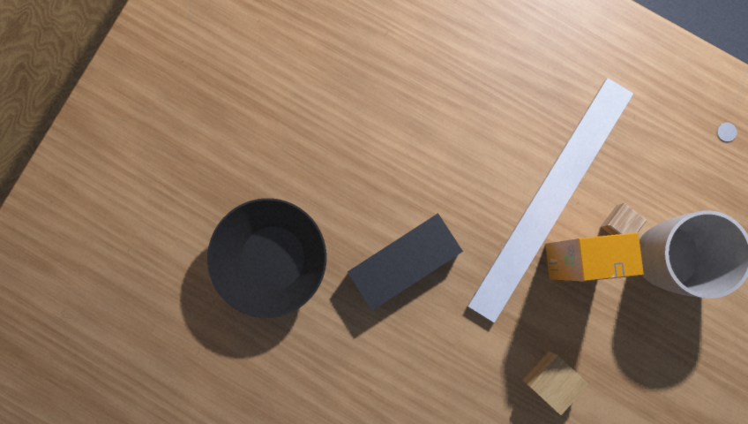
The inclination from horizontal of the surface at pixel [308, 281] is 59 degrees.
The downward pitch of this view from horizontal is 86 degrees.
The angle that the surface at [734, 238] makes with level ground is 89 degrees.
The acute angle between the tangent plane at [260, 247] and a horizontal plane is 0 degrees.
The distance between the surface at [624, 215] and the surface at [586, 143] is 8.3cm.
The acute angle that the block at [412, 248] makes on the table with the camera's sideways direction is 33 degrees.
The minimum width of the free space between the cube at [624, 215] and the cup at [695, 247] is 0.8cm.
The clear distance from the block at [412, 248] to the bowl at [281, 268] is 2.4cm.
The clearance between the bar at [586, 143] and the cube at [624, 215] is 4.3cm.
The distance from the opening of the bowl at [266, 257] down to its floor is 4.1cm.
